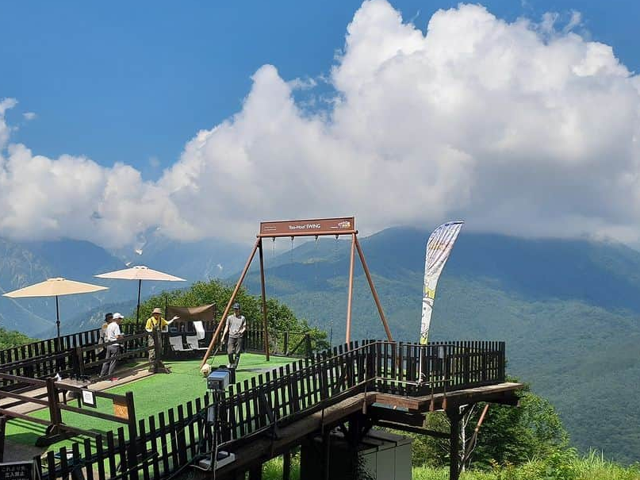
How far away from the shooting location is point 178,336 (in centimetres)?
1915

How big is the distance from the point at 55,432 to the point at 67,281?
6948mm

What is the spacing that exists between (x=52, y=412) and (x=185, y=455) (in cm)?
303

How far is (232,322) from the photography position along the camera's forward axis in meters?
17.8

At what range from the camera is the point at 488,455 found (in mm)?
41346

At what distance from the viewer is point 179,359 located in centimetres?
1946

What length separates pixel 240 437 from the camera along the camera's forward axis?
33.5 feet

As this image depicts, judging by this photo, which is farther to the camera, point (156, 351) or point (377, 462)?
point (156, 351)

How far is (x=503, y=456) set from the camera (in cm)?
4146

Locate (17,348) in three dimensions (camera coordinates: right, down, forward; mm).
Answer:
(-7614, 2745, 16194)

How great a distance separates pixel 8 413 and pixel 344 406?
20.0 ft

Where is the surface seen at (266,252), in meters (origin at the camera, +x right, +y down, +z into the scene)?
(-1.82, 0.44, 22.17)

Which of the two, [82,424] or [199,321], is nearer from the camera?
[82,424]

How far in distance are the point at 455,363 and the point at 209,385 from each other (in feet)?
21.3

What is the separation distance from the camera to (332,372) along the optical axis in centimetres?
1260

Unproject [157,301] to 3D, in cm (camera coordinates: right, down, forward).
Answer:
(-1518, 580, 6030)

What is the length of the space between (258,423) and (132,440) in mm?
2546

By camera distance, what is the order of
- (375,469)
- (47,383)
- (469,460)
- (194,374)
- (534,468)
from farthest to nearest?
(469,460) → (534,468) → (194,374) → (375,469) → (47,383)

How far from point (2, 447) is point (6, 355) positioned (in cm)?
884

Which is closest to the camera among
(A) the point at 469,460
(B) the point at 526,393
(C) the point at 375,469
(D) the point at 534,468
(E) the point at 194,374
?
(C) the point at 375,469

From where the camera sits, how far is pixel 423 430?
15.0 meters

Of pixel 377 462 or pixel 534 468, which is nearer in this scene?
pixel 377 462

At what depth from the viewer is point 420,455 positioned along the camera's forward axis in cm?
3952
